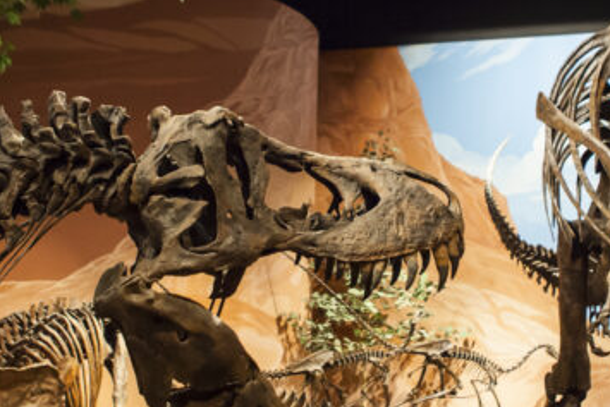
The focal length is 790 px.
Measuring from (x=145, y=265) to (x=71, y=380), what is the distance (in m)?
3.07

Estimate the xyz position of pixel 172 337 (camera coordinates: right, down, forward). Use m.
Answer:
(-0.39, 0.40, 2.51)

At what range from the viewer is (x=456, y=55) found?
8650 millimetres

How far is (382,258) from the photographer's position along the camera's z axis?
2489mm

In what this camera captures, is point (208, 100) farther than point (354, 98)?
No

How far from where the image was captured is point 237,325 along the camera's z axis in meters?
7.46

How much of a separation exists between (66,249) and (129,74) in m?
1.52

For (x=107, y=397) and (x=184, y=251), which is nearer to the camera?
(x=184, y=251)

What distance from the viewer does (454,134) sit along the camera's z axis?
8811 millimetres

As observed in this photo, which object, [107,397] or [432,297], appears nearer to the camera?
[107,397]

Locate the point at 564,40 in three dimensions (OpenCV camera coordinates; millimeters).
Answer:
(2750, -1725, 8064)

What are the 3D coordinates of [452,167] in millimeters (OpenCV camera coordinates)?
(1674, -410, 8843)

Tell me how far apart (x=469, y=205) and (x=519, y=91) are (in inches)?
54.1

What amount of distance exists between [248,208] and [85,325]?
127 inches

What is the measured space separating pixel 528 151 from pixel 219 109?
630cm

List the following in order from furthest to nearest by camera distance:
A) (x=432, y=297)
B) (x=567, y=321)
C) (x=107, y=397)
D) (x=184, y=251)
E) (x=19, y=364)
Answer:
1. (x=432, y=297)
2. (x=107, y=397)
3. (x=19, y=364)
4. (x=567, y=321)
5. (x=184, y=251)

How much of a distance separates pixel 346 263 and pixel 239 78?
16.6ft

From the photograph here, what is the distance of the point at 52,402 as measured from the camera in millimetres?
4714

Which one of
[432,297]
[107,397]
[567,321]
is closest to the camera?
[567,321]

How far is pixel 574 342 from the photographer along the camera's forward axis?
4430 millimetres

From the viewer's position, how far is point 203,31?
23.3 ft

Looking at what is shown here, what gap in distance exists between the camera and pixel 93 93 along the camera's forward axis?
6649 mm

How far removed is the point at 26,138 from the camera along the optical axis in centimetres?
275
